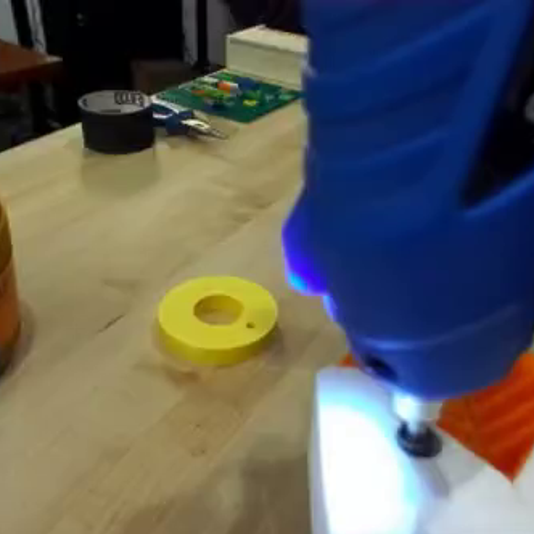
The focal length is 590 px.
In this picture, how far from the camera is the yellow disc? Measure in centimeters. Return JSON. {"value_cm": 45.1}
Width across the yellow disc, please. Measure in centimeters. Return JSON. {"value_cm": 8.4}
